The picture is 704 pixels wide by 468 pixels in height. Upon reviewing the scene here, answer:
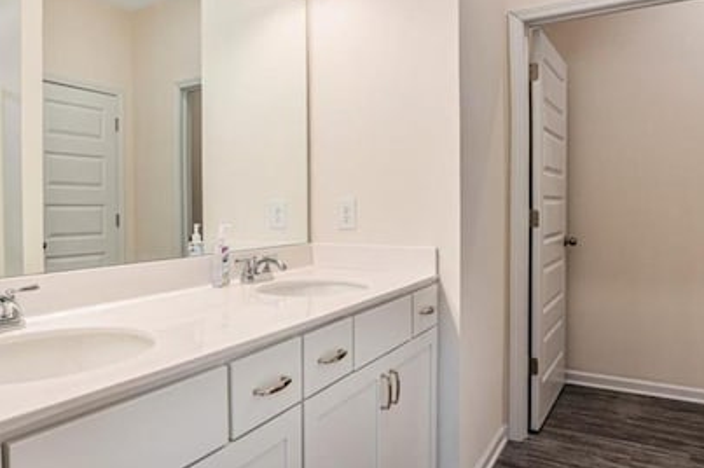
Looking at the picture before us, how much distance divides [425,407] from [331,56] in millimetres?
1385

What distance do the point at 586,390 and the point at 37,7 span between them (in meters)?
3.41

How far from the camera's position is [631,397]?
336cm

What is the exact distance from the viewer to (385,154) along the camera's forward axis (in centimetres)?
212

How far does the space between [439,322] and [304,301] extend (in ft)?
2.46

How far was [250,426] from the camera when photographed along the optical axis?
3.51ft

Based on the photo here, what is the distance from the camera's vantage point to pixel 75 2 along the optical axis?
4.32 ft

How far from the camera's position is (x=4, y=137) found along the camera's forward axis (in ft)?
3.79

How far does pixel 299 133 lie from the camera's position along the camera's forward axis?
223 cm

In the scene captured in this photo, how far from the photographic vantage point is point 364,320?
4.90ft

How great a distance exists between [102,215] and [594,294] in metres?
2.98

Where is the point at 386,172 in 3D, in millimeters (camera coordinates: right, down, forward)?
(125, -242, 2121)

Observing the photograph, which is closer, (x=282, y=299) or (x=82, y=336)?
(x=82, y=336)

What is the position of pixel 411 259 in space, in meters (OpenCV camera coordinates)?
(0.21, 0.09, 2.08)

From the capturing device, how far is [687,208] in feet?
10.7

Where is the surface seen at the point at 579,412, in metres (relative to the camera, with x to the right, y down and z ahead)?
(1.15, 0.92, 3.10)

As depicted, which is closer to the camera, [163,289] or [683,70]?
[163,289]

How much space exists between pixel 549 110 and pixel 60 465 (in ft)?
8.82

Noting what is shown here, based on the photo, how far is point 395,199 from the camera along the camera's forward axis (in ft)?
6.93

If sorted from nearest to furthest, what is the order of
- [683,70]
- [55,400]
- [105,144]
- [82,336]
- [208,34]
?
[55,400] < [82,336] < [105,144] < [208,34] < [683,70]

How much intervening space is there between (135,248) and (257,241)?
0.61 meters

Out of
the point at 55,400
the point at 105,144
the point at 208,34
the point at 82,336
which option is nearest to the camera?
the point at 55,400

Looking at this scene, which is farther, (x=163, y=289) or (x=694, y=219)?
(x=694, y=219)
